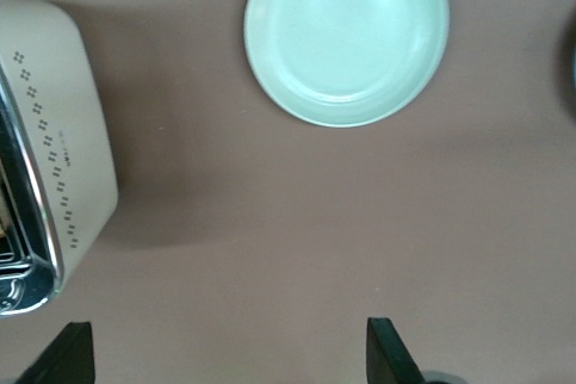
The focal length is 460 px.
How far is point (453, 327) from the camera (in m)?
0.60
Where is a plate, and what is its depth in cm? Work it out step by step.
Pixel: (347, 22)
Edge pixels: (245, 23), (447, 23)
Size in pixels = 447 - 245 = 202 px
True size ~ 20.3 cm
Distance = focal length * true size / size in pixels = 460 * 20.3 / 202 = 46.2 cm
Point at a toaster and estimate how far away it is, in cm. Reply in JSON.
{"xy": [2, 63], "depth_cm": 32.0}
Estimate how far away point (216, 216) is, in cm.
54.6
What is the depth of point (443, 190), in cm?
54.0
